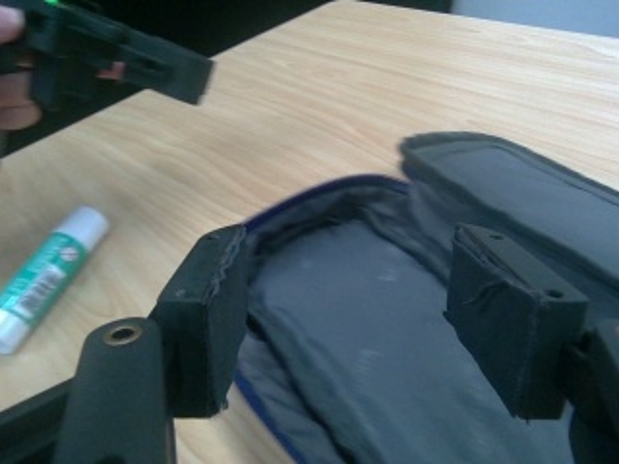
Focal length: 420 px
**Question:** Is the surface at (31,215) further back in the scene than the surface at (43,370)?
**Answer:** yes

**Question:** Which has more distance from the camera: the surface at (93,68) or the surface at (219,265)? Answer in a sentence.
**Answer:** Out of the surface at (219,265) and the surface at (93,68), the one further from the camera is the surface at (93,68).

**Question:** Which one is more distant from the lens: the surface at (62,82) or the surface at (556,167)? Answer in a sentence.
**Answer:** Out of the surface at (62,82) and the surface at (556,167), the one further from the camera is the surface at (556,167).

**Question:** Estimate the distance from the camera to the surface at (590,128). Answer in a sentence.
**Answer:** Judging by eye, the surface at (590,128) is 310 mm from the camera.

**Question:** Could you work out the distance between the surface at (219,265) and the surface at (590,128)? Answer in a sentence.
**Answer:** As the crow flies, the surface at (219,265) to the surface at (590,128) is 333 mm.

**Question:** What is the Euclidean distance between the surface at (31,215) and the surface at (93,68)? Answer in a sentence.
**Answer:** The estimated distance from the surface at (93,68) to the surface at (31,215) is 166 mm.

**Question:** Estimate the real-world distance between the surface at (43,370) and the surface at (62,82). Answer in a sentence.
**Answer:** The distance of the surface at (43,370) from the surface at (62,82) is about 148 mm.

